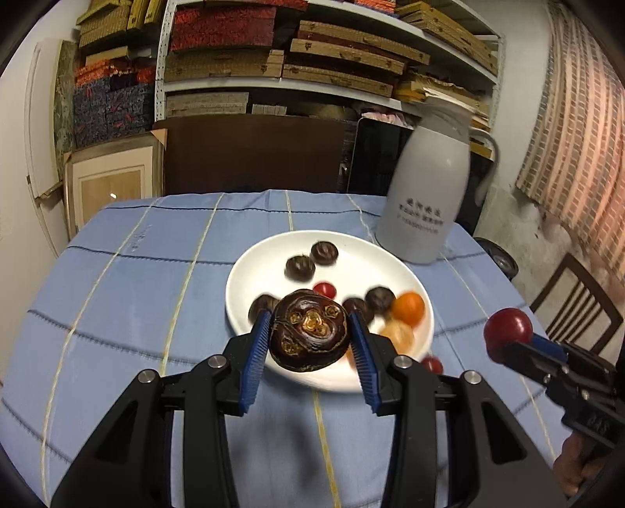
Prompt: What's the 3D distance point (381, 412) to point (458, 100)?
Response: 157.7 centimetres or so.

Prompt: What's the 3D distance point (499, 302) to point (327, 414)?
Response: 37.8 centimetres or so.

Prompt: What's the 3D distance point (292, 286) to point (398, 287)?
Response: 15.4 centimetres or so.

